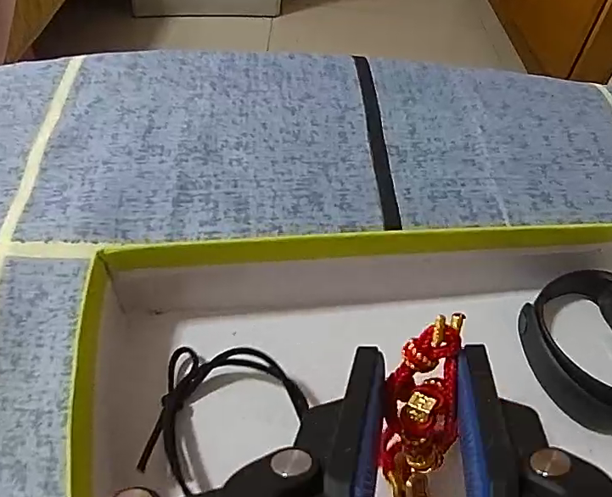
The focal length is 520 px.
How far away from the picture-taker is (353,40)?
1.200 m

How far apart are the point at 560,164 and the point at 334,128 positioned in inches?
4.38

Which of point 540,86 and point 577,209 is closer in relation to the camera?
point 577,209

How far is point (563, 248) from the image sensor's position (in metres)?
0.171

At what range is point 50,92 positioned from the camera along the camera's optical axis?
0.773 feet

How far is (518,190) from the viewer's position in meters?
0.217

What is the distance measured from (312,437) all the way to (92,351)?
0.252 ft

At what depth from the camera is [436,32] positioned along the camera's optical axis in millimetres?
1268

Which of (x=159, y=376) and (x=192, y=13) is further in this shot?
(x=192, y=13)

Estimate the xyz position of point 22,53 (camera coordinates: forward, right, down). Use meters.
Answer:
(0.707, -0.470, -0.296)

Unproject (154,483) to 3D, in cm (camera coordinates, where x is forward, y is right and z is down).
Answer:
(13.8, -4.7, 6.8)

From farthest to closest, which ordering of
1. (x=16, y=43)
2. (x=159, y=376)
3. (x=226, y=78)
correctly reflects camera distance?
(x=16, y=43) > (x=226, y=78) > (x=159, y=376)

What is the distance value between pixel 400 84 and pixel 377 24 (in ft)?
3.681

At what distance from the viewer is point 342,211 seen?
0.204 m

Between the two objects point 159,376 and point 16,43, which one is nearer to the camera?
point 159,376

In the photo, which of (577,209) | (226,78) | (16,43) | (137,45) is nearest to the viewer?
(577,209)

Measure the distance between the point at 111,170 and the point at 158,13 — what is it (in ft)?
3.800

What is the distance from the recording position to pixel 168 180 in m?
0.208

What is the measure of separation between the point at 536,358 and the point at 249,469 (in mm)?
117

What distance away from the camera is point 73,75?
0.800 feet

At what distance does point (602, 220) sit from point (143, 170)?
20.4 cm

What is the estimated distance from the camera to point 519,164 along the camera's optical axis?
0.227 m

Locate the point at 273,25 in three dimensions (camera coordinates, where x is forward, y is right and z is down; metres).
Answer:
(1.207, -0.097, -0.542)
